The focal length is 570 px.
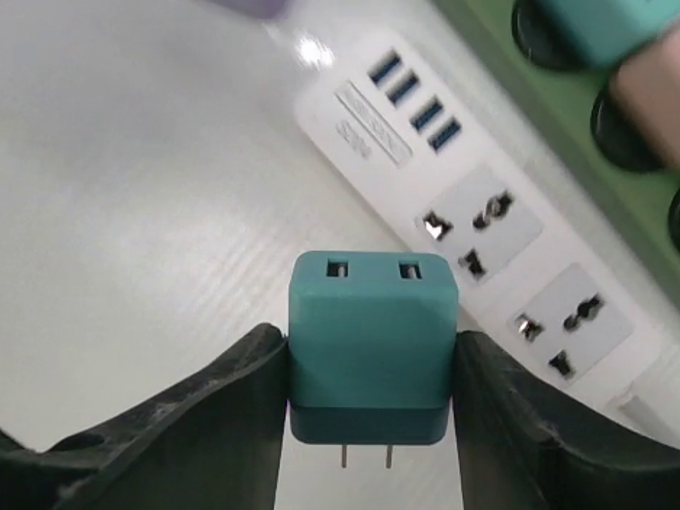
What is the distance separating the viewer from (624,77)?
0.563 ft

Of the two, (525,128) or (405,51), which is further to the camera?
(525,128)

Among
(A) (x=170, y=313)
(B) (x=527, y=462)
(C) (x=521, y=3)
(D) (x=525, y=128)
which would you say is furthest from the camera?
(A) (x=170, y=313)

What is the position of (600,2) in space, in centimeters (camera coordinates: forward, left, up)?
(15.4, -7.2, 7.0)

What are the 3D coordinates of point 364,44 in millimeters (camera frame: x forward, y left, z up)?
(200, -9, 73)

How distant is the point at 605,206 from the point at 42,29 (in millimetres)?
237

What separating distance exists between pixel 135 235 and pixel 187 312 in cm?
3.9

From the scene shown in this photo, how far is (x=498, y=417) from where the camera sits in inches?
3.51

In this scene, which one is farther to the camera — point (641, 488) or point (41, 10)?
point (41, 10)

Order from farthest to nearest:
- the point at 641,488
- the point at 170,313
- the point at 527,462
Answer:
the point at 170,313
the point at 527,462
the point at 641,488

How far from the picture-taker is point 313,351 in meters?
0.14

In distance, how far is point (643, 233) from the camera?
20.0cm

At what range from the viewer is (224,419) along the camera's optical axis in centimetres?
8.8

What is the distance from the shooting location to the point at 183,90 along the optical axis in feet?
0.78

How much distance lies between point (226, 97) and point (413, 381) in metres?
0.15

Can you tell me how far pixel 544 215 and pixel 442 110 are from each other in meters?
0.05

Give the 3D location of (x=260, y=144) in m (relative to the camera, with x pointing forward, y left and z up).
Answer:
(0.235, 0.032, 0.045)

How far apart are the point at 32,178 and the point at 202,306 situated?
89 mm

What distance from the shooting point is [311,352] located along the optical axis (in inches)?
5.49

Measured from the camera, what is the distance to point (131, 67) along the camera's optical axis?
0.24 metres

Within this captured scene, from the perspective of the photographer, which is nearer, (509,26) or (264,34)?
(509,26)

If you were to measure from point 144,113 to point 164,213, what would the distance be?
0.136 ft

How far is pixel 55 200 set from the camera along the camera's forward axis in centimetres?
24.7
